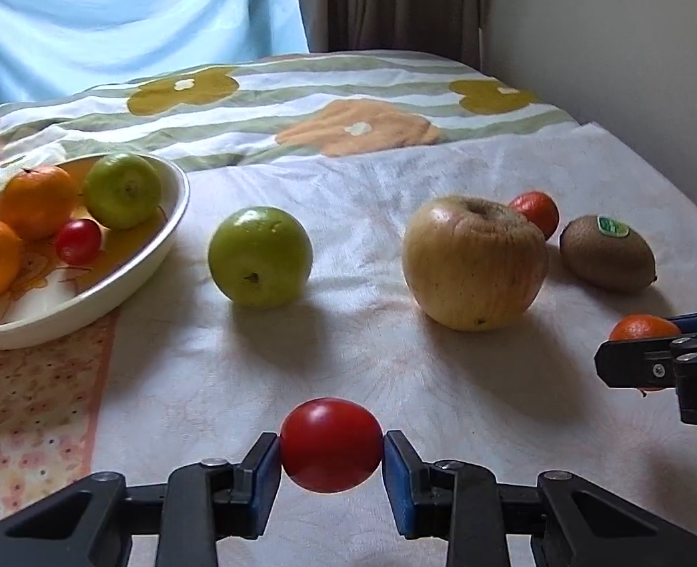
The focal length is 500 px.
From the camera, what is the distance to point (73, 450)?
0.194 meters

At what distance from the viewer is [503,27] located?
129.7cm

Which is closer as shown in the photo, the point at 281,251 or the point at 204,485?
the point at 204,485

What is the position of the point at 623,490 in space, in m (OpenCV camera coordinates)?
(0.122, 0.088, 0.181)

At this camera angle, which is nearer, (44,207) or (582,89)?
(44,207)

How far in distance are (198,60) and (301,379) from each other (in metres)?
1.524

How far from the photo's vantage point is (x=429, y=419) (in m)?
0.212

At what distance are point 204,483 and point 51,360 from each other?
0.632ft

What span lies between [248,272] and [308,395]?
0.067 m

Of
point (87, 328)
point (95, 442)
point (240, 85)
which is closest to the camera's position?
point (95, 442)

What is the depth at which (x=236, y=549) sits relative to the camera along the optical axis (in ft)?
0.542

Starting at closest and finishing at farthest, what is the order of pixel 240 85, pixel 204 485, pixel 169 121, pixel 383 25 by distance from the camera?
pixel 204 485, pixel 169 121, pixel 240 85, pixel 383 25

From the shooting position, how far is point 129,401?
0.218 meters

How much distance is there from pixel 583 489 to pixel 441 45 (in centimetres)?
162.7

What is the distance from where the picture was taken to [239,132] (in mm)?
888

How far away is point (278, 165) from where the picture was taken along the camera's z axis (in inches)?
15.38

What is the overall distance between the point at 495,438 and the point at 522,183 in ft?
0.794

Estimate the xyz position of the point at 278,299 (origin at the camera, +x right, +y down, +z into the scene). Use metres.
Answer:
(-0.036, 0.008, 0.252)

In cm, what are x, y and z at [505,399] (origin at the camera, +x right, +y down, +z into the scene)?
(7.4, 5.3, 22.1)

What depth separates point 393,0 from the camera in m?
1.372

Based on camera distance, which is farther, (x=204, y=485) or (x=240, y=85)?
(x=240, y=85)

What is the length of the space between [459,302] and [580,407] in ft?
0.259

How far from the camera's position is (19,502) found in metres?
0.171
